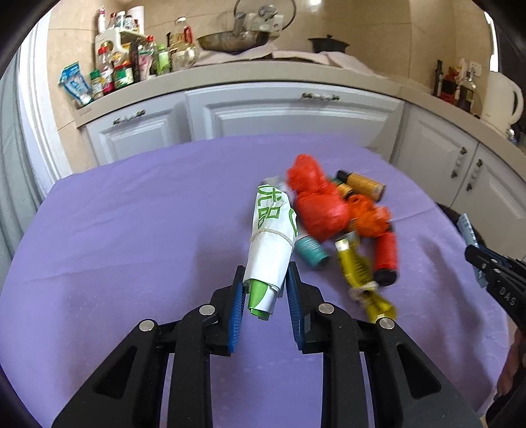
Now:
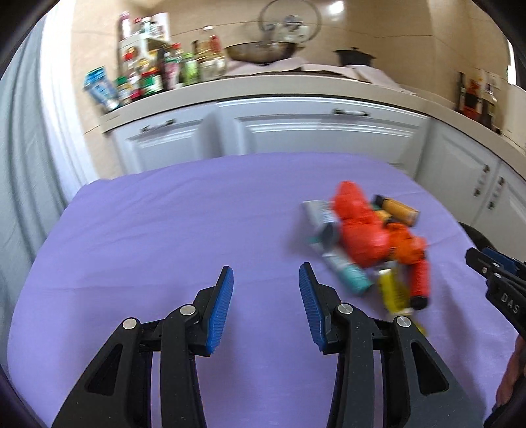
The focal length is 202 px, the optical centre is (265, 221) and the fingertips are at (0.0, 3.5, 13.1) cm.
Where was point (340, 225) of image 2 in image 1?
[295, 197]
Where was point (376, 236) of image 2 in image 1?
[333, 207]
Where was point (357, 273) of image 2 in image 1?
[313, 245]
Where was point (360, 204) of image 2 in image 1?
[315, 176]
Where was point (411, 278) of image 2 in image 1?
[375, 250]
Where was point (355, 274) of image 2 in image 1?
[311, 247]
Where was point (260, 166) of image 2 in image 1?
[224, 149]
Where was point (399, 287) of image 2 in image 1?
[360, 259]
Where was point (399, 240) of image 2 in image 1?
[361, 212]
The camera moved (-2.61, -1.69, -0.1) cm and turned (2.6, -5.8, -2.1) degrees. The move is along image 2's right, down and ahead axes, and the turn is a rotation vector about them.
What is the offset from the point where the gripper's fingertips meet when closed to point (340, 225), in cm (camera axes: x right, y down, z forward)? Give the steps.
Same point in image 1: (295, 197)
Lens distortion: too large to triangulate
Depth ≈ 19.9 cm
Right of the camera ≈ 7.7 cm
Down from the camera ≈ 0.4 cm
Offset = (right, down, depth) - fingertips = (7.7, 0.4, 19.9) - (0.0, 3.5, 13.1) = (7.7, -3.1, 6.8) cm
Between the fingers? no
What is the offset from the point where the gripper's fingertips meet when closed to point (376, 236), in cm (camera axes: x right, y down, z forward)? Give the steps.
Same point in image 1: (333, 207)
Lens distortion: too large to triangulate
Depth ≈ 17.0 cm
Right of the camera ≈ 10.5 cm
Down from the camera ≈ 1.5 cm
Offset = (right, down, depth) - fingertips = (10.5, 1.5, 17.0) - (0.0, 3.5, 13.1) = (10.5, -2.0, 3.9) cm
Between the fingers? no
